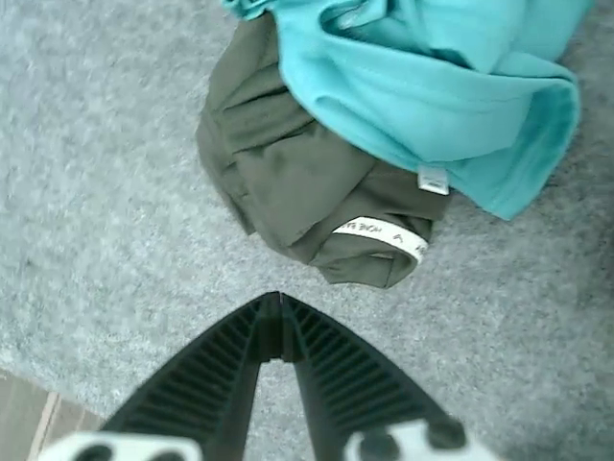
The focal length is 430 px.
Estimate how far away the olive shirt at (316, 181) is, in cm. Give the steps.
Actual span ≈ 14.4 cm
Edges: (211, 75), (407, 274)
Span in the image = √((407 - 211)² + (274 - 75)²) = 279 px
Depth = focal length · actual span / span in the image = 430 · 14.4 / 279 = 22.2 cm
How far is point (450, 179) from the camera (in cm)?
21.1
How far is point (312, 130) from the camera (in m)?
0.197
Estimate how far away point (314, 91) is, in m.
0.183
